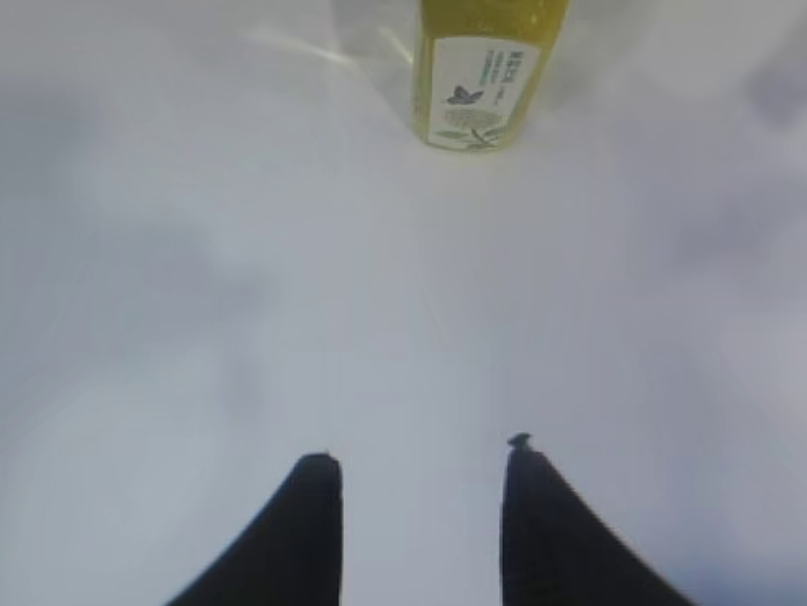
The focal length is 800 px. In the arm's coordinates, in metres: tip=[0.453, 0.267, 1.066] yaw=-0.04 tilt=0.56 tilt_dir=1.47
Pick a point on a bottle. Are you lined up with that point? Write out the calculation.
Bottle: at (488, 40)
Spot straight below the gripper: (390, 469)
Error right in the picture ≈ 0.035 m
Error up in the picture ≈ 0.173 m
Picture right, in the arm's axes = (cos(yaw), sin(yaw)) = (cos(-0.04), sin(-0.04)) = (0.999, -0.040)
Picture up, in the arm's axes = (-sin(yaw), cos(yaw)) = (0.040, 0.999)
Move = error right × picture right + error up × picture up = 0.035 × (0.999, -0.040) + 0.173 × (0.040, 0.999) = (0.042, 0.171) m
New position = tip + move = (0.453, 0.267) + (0.042, 0.171) = (0.495, 0.438) m
Length of the move = √(0.042² + 0.171²) = 0.176 m
Lined up (within 0.02 m)? 0.176 ≥ 0.02, so no
